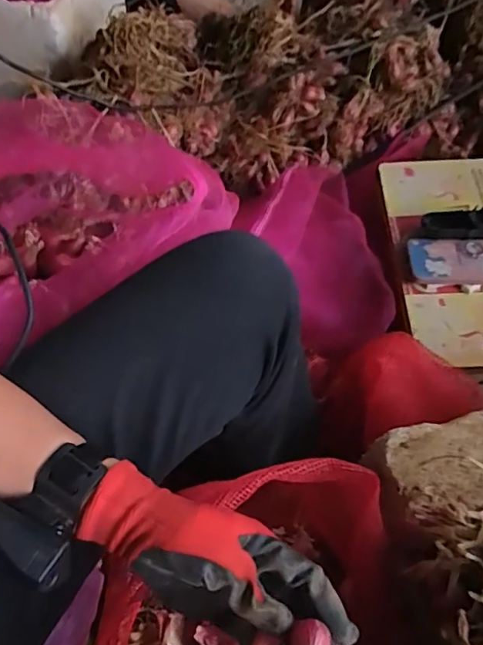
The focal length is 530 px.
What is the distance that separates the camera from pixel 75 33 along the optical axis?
1205 mm

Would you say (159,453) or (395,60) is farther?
(395,60)

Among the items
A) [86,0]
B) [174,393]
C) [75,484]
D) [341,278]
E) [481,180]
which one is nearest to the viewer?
[75,484]

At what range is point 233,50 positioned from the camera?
1078 mm

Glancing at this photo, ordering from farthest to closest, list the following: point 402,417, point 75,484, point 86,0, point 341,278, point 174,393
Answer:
point 86,0 → point 341,278 → point 402,417 → point 174,393 → point 75,484

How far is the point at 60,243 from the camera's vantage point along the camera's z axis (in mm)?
622

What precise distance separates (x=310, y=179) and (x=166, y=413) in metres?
0.63

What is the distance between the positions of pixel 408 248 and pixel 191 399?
0.54m

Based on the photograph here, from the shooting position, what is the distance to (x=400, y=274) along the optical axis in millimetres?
867

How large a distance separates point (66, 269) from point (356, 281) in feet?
1.35

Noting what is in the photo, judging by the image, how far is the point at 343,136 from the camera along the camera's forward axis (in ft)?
3.44

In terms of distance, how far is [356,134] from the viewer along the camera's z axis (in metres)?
1.06

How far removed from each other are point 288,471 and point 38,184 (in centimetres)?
75.9

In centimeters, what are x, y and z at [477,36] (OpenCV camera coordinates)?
(44.8, -53.5, 121.0)

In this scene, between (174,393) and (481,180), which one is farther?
(481,180)

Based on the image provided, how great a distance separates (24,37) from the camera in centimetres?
118.5

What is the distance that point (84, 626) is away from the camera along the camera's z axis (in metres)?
0.43

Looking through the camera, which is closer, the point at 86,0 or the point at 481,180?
the point at 481,180

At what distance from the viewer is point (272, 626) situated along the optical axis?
30.6 centimetres

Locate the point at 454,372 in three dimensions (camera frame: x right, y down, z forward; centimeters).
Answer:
(26.4, 7.2, 70.6)

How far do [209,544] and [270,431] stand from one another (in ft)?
0.75

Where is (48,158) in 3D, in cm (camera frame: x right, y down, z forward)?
(-35.4, -28.2, 98.9)

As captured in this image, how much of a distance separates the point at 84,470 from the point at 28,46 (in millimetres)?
1149
